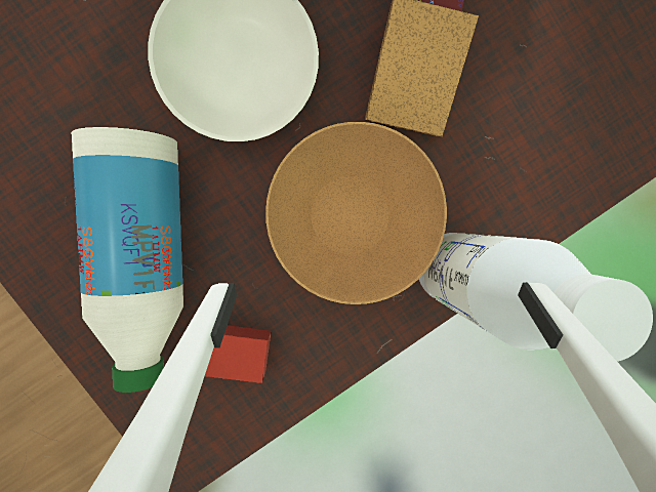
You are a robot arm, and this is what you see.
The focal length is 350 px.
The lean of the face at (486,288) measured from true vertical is 24°.
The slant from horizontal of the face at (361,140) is 60°.
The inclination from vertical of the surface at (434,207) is 23°.
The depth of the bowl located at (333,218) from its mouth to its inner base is 41 millimeters.
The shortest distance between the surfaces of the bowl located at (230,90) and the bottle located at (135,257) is 12 millimeters.
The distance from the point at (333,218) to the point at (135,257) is 130 millimeters.
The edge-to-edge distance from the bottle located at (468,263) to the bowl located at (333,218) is 5 millimeters.
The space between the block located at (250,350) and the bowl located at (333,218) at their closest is 51 millimeters.
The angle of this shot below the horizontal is 85°.
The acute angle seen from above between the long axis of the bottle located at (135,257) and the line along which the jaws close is 90°.
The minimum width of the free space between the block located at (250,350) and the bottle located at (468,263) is 118 millimeters.
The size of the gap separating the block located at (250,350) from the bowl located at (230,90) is 129 millimeters.
